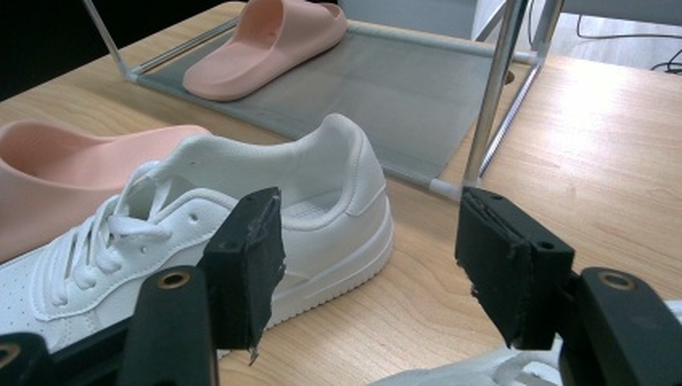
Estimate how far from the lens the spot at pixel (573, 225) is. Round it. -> About 0.26 metres from the camera.
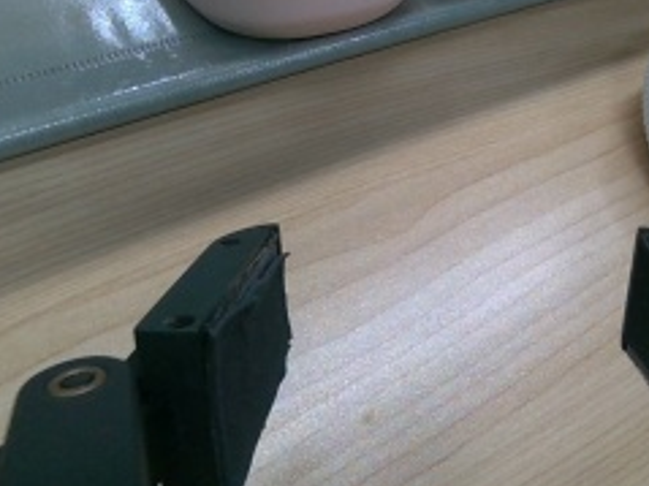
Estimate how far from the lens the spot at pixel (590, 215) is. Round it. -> About 0.20 metres from the camera.
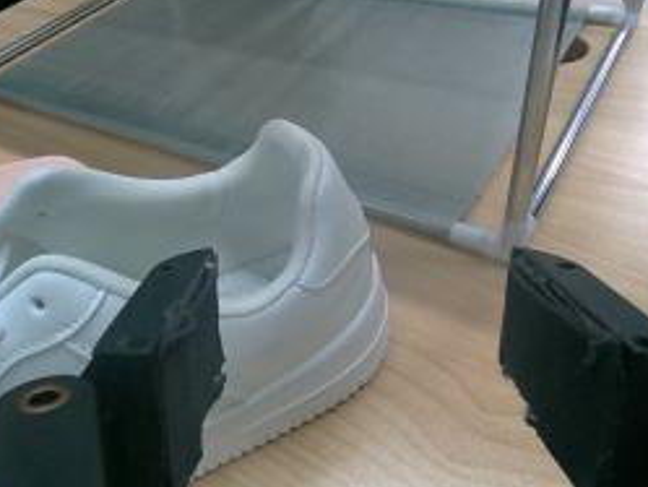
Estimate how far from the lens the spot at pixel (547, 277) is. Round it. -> About 0.09 metres from the camera.
